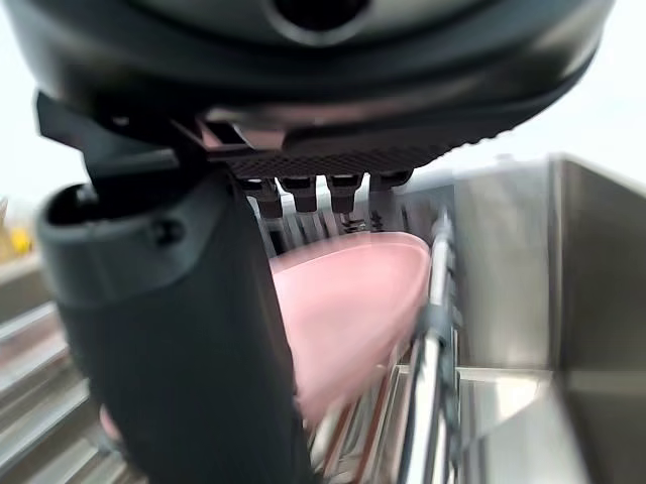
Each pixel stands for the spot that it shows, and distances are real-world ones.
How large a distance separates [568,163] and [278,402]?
241mm

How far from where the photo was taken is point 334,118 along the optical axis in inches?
2.13

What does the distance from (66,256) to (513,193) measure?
260mm

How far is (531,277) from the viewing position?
0.244m

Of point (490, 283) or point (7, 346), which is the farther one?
point (490, 283)

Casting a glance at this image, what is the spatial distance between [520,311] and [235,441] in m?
0.268

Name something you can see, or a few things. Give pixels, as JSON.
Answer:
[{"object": "plate", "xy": [352, 292]}]

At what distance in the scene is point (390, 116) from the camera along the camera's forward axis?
55mm

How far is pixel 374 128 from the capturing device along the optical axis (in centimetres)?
5.8

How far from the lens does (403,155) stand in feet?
0.231

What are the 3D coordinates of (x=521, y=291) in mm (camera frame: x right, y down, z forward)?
(159, 38, 252)

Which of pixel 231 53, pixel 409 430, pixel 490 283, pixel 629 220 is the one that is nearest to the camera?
pixel 231 53

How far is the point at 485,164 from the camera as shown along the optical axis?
0.771ft

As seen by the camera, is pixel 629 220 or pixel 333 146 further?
pixel 629 220

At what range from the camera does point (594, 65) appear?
0.969ft

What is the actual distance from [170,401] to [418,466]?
0.243ft

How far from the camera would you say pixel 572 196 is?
0.203 metres

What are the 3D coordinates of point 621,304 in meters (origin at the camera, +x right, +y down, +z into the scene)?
(0.149, 0.029, 0.153)
